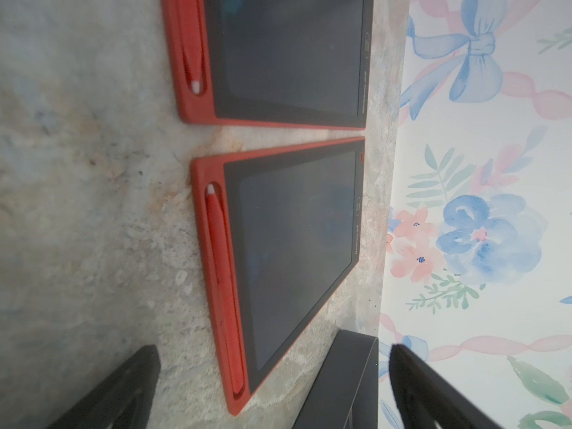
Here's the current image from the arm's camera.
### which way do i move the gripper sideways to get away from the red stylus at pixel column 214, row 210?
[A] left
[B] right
[B]

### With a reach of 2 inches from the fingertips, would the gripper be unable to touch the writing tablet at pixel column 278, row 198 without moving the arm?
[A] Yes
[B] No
[A]

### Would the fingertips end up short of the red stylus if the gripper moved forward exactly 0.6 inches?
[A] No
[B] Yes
[B]

